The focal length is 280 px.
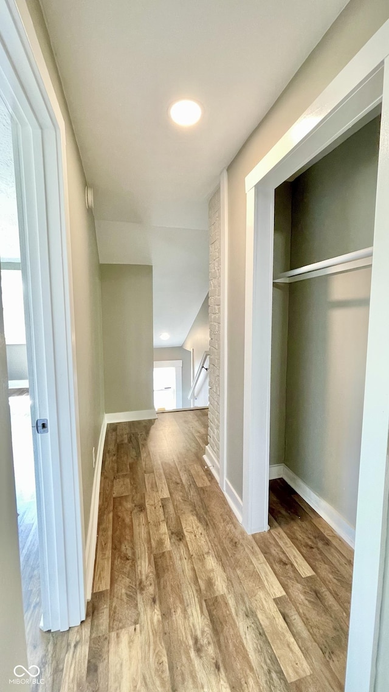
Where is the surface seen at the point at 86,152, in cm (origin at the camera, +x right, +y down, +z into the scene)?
(-64, -114, 162)

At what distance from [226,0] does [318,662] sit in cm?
232

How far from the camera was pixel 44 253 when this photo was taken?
1.05 meters

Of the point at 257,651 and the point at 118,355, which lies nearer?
the point at 257,651

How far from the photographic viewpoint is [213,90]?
46.4 inches

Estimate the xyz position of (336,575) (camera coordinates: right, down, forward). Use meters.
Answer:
(0.74, 1.19, 1.43)

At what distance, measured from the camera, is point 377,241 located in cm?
75

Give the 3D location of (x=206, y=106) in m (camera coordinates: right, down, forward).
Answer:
(0.06, -1.10, 1.27)

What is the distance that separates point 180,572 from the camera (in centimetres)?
145

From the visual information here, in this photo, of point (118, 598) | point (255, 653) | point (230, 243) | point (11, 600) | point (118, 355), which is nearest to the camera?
point (11, 600)

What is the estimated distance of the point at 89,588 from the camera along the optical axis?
1.33 m

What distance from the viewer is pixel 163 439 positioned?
9.87 feet

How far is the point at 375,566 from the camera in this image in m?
0.77

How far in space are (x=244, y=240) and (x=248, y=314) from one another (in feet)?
1.48

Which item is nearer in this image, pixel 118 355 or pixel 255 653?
pixel 255 653

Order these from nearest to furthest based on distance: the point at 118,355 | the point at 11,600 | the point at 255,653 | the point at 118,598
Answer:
the point at 11,600
the point at 255,653
the point at 118,598
the point at 118,355

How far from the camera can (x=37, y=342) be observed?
42.2 inches

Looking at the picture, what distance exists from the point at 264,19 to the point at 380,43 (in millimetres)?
406

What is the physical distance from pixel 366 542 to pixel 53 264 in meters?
1.39

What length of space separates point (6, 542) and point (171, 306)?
4.52 meters

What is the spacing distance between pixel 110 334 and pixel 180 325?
2.38m

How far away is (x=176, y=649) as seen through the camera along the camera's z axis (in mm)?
1111

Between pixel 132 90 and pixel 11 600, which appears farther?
pixel 132 90
